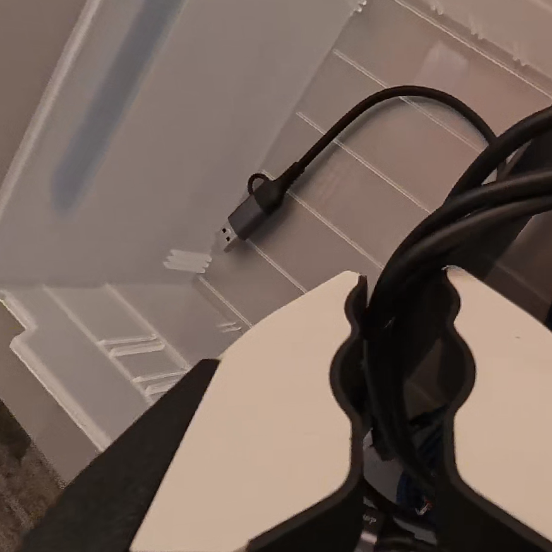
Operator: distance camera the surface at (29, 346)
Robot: 21.1 cm.
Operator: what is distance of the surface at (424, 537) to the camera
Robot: 18.6 cm.
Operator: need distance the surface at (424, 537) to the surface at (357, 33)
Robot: 22.9 cm.
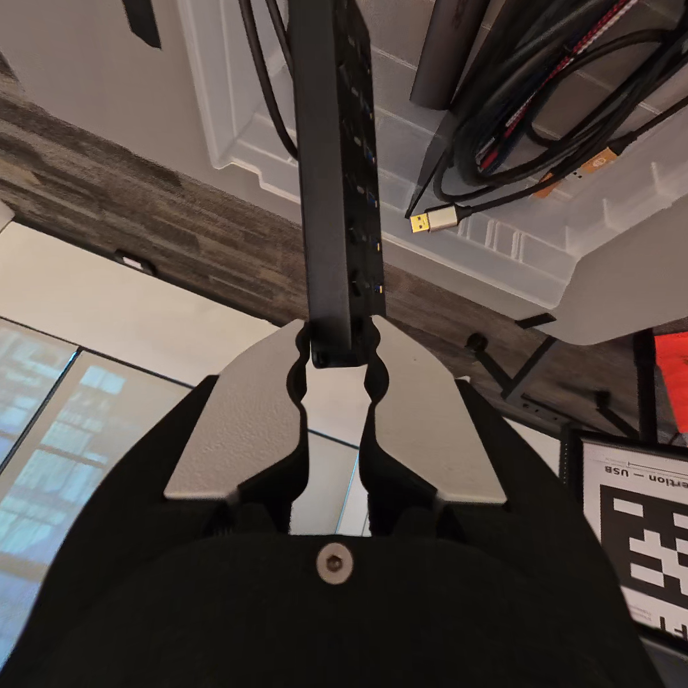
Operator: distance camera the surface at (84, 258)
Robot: 241.6 cm.
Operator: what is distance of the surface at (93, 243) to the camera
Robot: 244.3 cm.
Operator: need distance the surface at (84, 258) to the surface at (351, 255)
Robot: 312.1 cm.
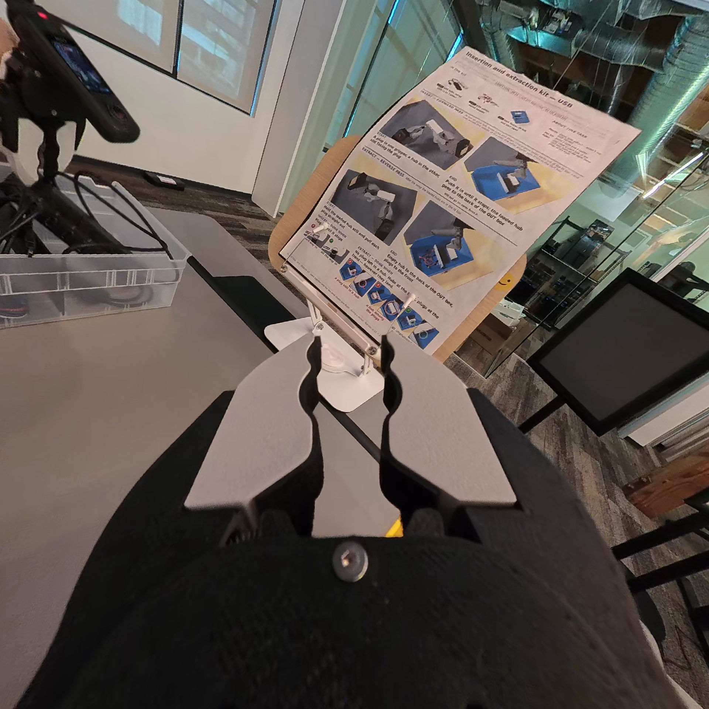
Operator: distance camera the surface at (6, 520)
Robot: 23.0 cm.
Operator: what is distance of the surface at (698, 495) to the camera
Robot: 51.7 cm.
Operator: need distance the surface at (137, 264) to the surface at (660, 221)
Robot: 580.5 cm.
